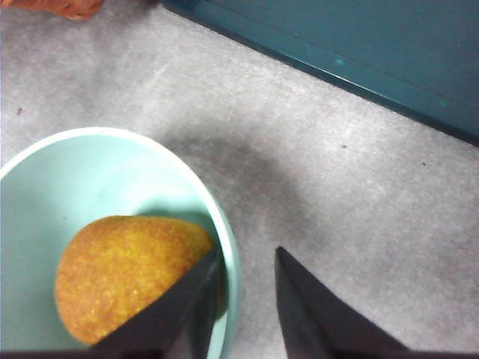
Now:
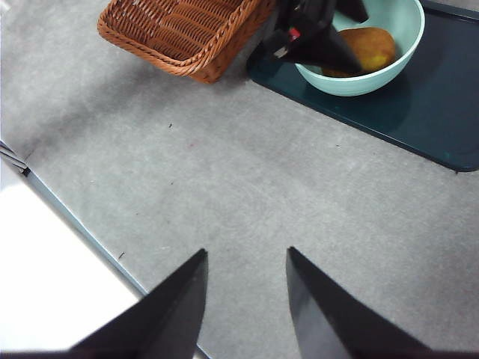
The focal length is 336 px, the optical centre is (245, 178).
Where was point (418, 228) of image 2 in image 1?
out of view
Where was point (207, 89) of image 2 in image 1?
[81, 31]
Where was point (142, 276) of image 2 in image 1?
out of view
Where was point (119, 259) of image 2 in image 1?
out of view
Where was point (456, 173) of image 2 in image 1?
out of view
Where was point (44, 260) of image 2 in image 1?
out of view
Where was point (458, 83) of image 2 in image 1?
out of view
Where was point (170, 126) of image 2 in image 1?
[19, 112]
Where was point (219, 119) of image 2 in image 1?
[107, 94]
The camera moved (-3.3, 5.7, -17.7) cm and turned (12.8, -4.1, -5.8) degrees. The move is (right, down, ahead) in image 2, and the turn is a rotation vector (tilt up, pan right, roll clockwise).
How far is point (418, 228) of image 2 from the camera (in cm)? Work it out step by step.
Same point in image 1: out of view, so can't triangulate
Depth by eye ≈ 28.2 cm
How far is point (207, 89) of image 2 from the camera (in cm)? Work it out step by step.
Same point in image 1: (81, 31)
Lens distortion: small
Without the rotation = (81, 31) rotated by (-12.8, 4.1, 5.8) degrees = (130, 104)
Shift in x = 130 - 207 = -77 px
Pixels from centre = 130 - 245 = -115 px
Depth = (focal length · move right - pixels from centre · move ahead) / shift = (336 · (-3.3) - (-115) · (-17.7)) / (-77) = (-1108.8 - 2035.5) / (-77) = -3144.3 / (-77) = 40.8 cm
